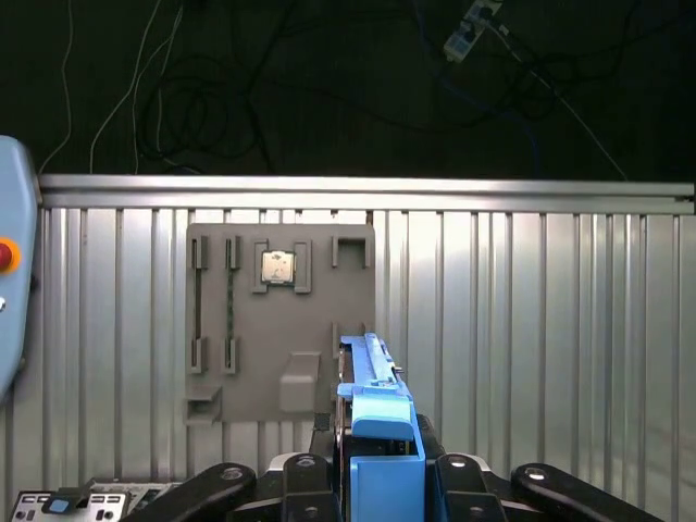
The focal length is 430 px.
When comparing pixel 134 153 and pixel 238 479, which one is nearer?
pixel 238 479

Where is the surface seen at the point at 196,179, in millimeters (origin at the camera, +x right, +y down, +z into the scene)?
(-168, -96, 475)

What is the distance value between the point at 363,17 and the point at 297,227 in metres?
1.089

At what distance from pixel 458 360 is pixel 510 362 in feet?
0.197

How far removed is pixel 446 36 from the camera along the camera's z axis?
1301 mm

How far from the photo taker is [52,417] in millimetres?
470

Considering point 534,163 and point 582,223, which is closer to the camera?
point 582,223

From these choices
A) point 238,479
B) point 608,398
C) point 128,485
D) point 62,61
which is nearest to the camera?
point 238,479

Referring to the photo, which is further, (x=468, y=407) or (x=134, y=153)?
(x=134, y=153)

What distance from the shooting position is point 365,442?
127mm

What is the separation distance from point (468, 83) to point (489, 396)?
110.7 centimetres

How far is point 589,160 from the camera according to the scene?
1.331 metres

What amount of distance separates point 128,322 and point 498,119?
3.990 feet

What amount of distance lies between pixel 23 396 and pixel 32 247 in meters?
0.168

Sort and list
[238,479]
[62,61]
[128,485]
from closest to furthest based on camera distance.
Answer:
[238,479] < [128,485] < [62,61]

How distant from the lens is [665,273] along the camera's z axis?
494 mm

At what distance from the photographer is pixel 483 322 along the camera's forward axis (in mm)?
486

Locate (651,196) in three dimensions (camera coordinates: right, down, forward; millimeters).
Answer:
(353, -82, 494)

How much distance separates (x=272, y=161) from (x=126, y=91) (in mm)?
488

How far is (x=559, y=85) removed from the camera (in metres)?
1.320

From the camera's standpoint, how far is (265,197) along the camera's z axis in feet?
1.569

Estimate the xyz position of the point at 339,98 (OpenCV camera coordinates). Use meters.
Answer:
(-0.025, -0.509, 1.297)

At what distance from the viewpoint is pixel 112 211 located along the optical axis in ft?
1.549
